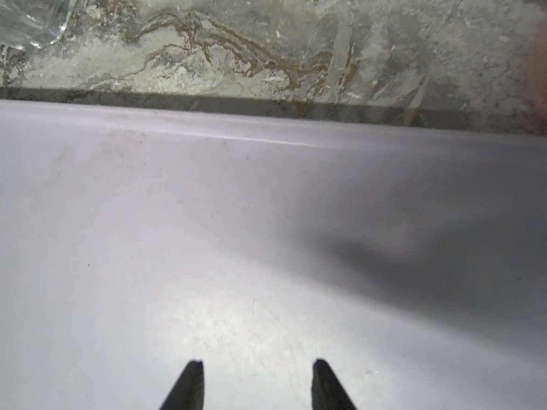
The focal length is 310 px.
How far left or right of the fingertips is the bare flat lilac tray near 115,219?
left by 0.084 m

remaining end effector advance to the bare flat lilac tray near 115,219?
roughly 0.094 m

